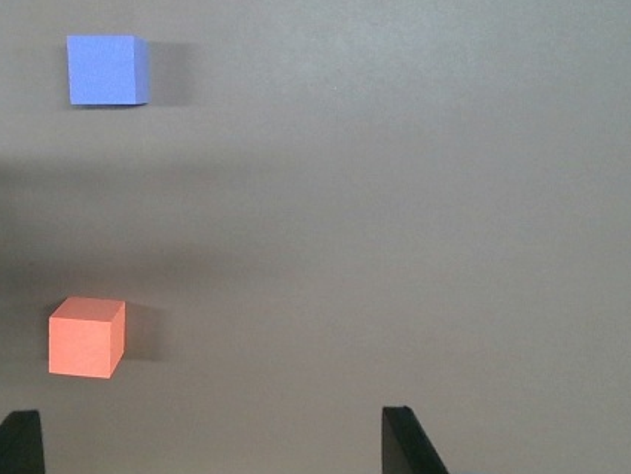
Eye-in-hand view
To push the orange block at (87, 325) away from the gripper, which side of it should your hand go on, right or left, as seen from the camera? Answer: right
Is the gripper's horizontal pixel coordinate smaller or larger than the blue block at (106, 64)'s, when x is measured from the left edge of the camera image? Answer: larger
